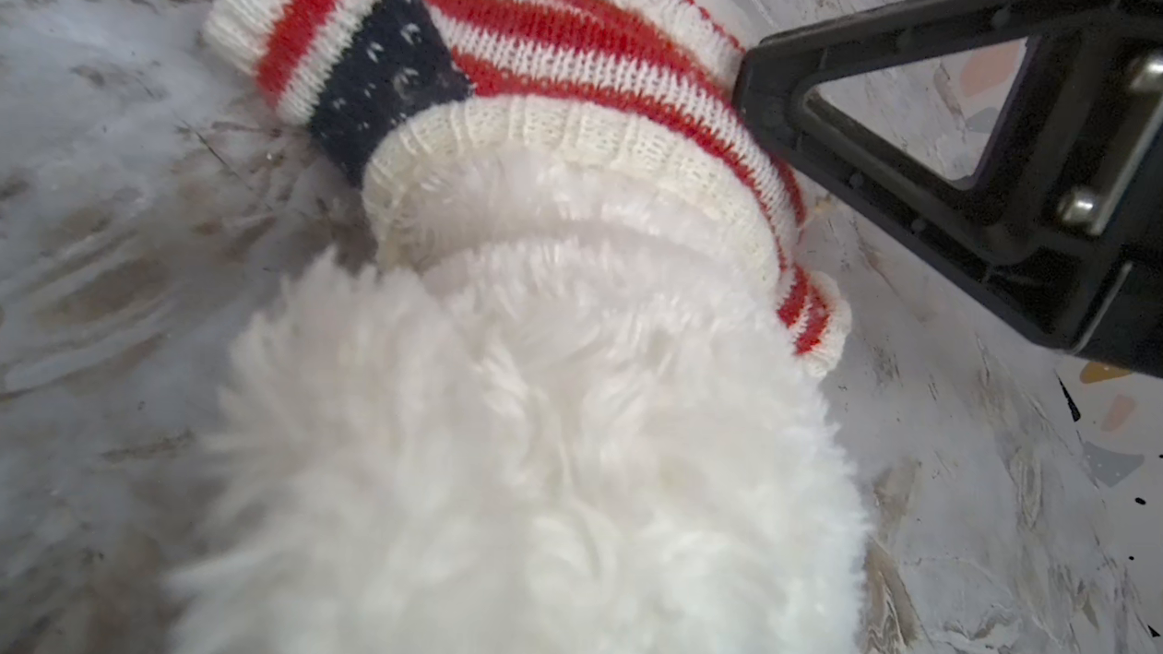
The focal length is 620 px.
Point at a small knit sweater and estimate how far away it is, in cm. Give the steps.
Position in the image: (549, 37)
Opposite edges: (209, 16), (772, 157)
Size in the image = √((772 - 209)² + (157 - 16)²) = 580 px
Real size ≈ 13.0 cm
Distance = focal length · real size / size in the image = 620 · 13.0 / 580 = 13.9 cm
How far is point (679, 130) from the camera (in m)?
0.132
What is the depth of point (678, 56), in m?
0.139
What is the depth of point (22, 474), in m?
0.127
